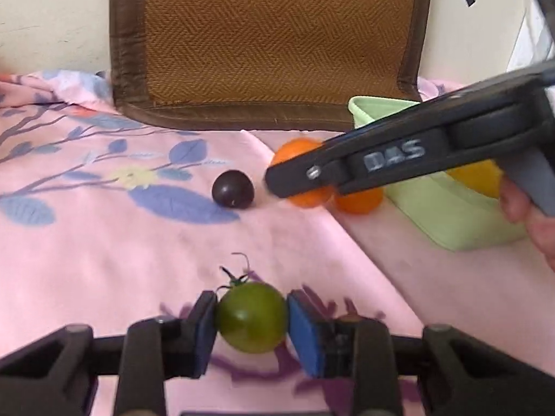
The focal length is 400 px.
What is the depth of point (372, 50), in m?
0.466
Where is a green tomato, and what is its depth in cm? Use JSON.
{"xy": [252, 311], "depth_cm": 14.0}
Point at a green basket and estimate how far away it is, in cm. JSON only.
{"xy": [462, 218], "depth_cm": 23.6}
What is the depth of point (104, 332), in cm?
16.1
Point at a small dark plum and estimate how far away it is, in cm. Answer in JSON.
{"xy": [231, 189], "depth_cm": 25.0}
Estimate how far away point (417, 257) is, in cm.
24.6
